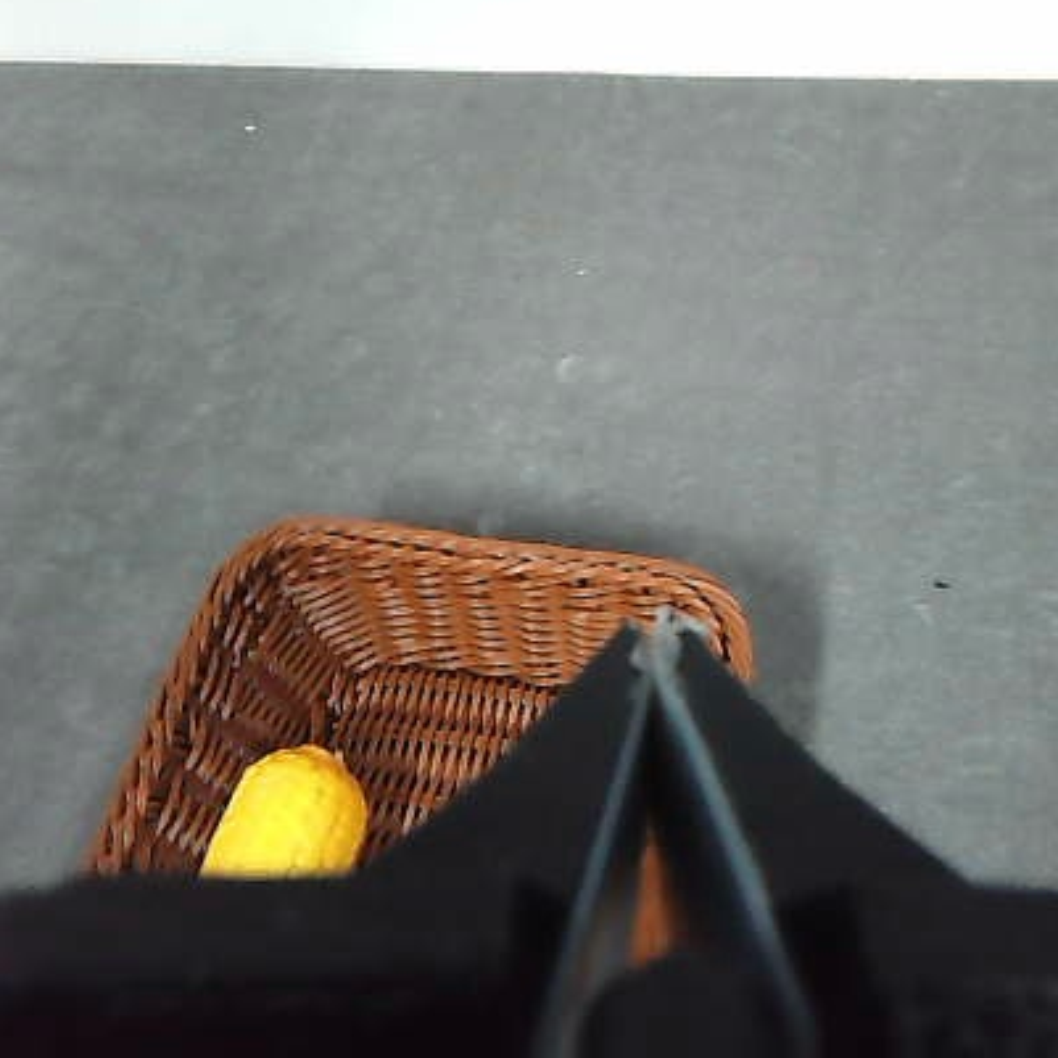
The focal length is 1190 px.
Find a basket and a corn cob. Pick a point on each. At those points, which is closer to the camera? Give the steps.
Basket: pixel (410, 639), depth ≈ 44.5 cm
Corn cob: pixel (286, 819), depth ≈ 37.7 cm
Comparison: 37.7 < 44.5
Closer: corn cob
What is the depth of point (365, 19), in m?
0.64
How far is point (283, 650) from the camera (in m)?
0.43
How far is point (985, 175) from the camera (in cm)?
57.5
